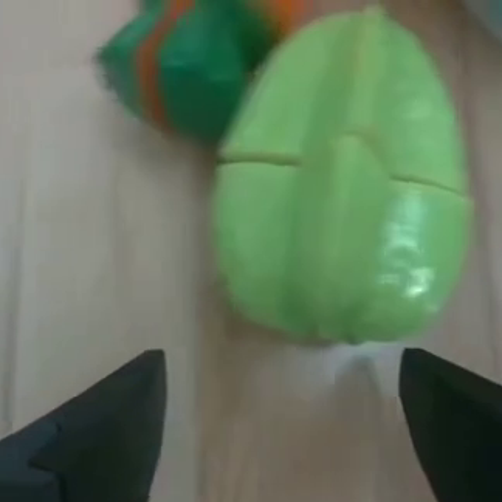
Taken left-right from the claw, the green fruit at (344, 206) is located 0.008 m to the right.
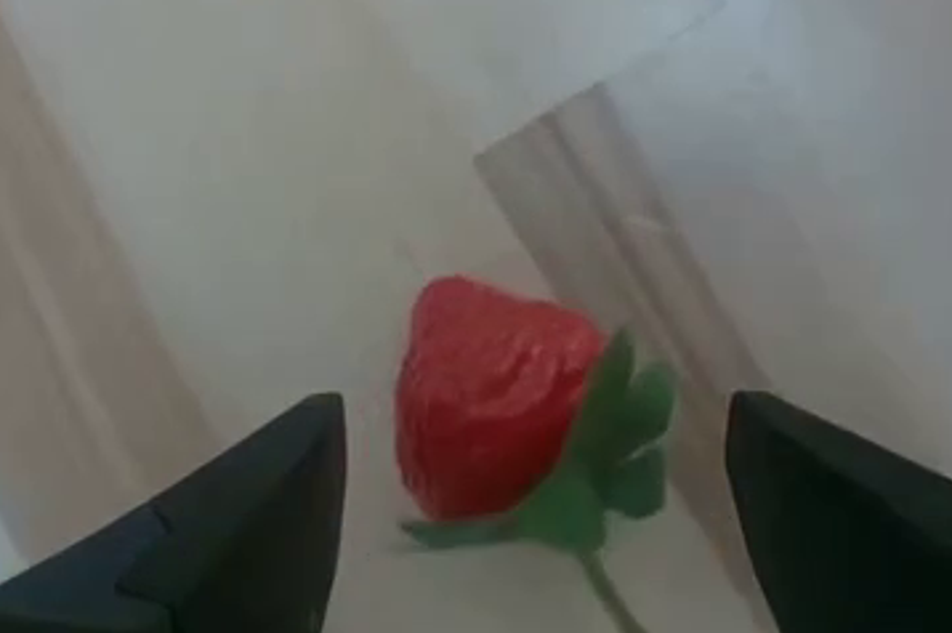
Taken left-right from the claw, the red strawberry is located 0.005 m to the left.
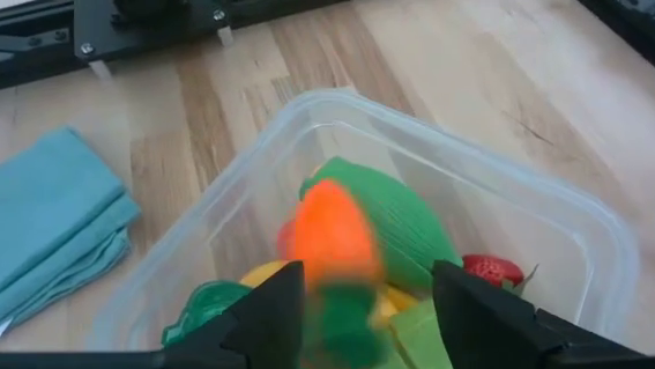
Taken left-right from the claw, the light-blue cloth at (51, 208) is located 0.186 m to the left.
